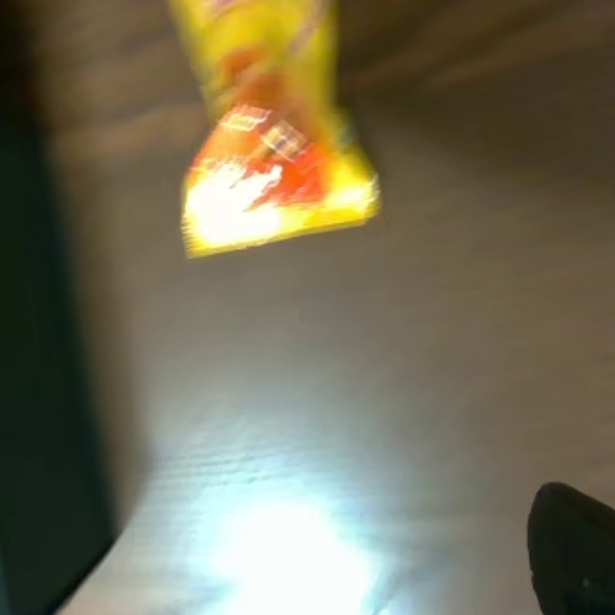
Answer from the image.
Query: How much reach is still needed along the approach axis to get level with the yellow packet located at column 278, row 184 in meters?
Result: 0.129
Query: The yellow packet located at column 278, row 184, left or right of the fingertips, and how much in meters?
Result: right: 0.012
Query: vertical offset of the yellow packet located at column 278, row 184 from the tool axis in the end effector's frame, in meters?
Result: up: 0.030
